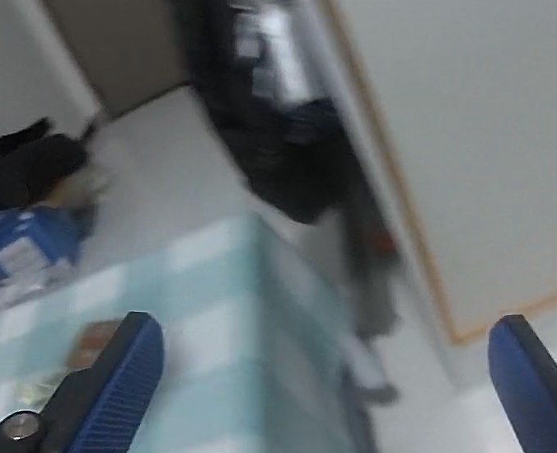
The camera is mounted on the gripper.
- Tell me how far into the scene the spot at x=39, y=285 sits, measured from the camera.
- About 135.9 cm.
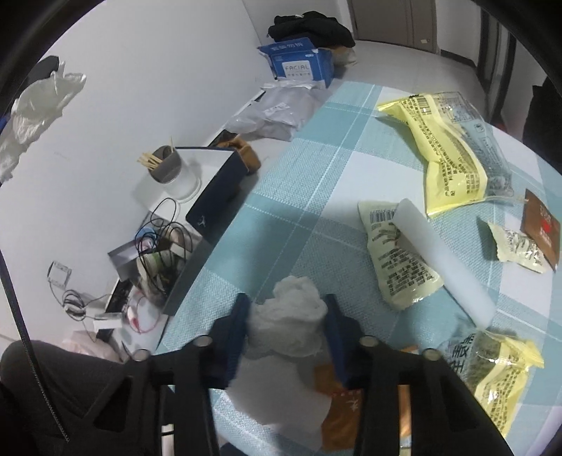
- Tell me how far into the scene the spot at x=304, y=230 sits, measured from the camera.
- About 14.7 cm.
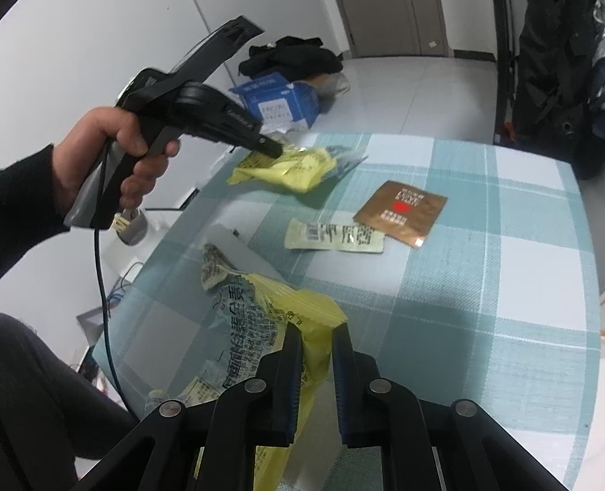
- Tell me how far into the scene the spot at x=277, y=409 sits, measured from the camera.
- About 6.8 cm.
